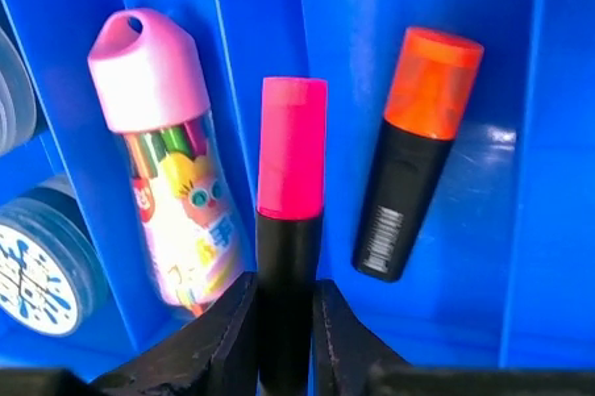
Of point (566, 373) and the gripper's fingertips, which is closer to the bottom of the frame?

Point (566, 373) is nearer the bottom of the frame than the gripper's fingertips.

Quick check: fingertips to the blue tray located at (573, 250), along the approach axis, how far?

Around 0.041 meters forward.

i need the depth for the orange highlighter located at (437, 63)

I'd estimate 0.169 meters.

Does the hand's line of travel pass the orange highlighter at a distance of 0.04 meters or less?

No

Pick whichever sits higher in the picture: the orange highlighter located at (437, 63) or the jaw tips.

The orange highlighter located at (437, 63) is higher in the picture.

